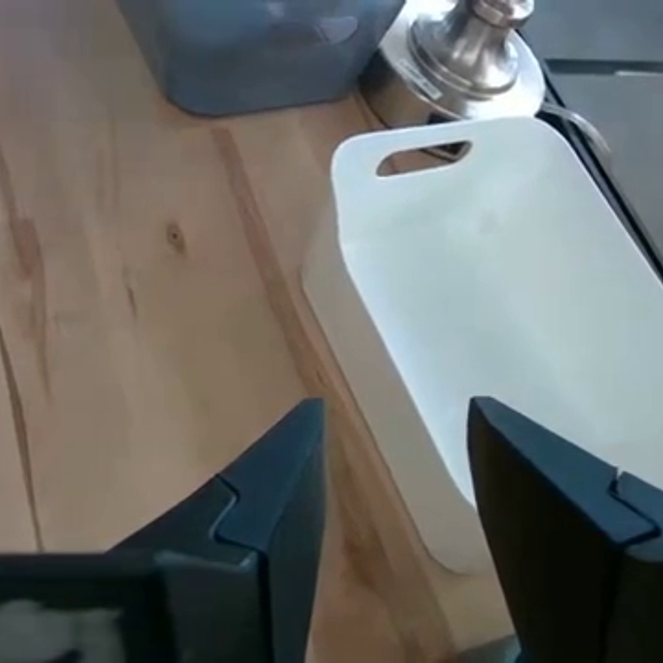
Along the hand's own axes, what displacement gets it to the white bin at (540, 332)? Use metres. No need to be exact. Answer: right: 0.09 m, down: 0.07 m, forward: 0.22 m
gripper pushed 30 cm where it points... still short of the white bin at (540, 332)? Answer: no
